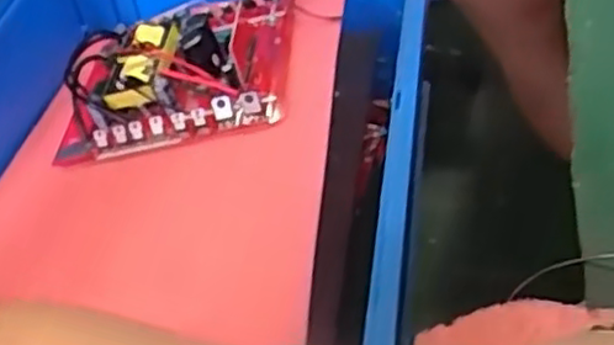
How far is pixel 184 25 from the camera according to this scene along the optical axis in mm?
685

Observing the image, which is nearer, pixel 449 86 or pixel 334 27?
pixel 334 27

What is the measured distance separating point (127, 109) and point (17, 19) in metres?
0.195

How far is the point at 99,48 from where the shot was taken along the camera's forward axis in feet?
2.381

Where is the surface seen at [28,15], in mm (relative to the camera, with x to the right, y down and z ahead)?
(-264, -150, 772)

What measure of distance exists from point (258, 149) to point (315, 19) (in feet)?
0.514

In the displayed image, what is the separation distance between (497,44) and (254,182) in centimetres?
64.6

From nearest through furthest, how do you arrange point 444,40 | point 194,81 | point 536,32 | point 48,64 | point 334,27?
point 194,81
point 334,27
point 48,64
point 536,32
point 444,40

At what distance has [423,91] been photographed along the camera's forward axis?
828 mm

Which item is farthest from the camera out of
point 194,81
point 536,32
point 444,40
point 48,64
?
point 444,40

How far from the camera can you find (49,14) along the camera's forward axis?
778mm

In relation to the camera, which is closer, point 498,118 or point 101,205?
point 101,205

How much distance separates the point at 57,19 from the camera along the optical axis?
0.782 metres

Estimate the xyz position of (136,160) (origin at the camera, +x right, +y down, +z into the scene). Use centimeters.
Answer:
(-13.6, -0.9, 64.5)

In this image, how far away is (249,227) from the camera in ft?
2.117

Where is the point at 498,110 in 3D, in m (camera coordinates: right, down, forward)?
(0.358, -0.116, 1.492)

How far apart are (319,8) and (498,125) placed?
838 millimetres

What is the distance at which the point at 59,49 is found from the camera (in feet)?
2.598

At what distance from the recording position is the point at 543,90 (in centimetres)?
119.0

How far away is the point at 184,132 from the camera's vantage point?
2.081ft

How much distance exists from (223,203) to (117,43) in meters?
0.191

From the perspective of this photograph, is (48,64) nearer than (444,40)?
Yes

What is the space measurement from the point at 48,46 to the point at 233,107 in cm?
26.6
